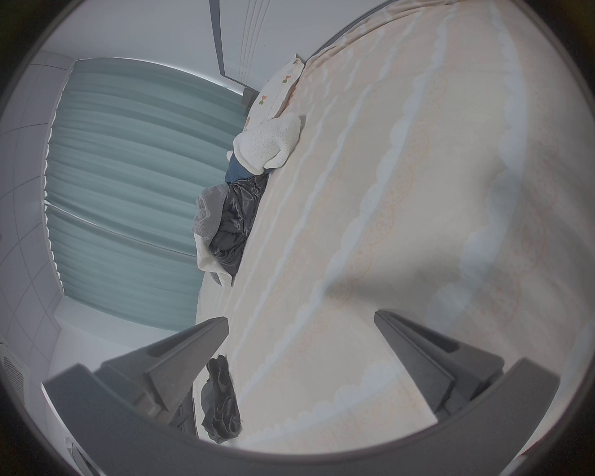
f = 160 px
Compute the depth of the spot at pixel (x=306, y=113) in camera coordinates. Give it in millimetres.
286

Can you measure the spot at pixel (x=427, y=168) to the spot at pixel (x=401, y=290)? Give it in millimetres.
74

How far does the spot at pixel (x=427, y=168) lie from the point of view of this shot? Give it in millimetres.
76

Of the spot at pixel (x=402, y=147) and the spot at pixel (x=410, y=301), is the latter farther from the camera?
no

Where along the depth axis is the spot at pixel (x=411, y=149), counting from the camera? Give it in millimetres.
87

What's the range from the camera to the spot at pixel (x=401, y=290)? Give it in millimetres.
77

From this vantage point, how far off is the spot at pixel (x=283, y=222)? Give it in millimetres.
228

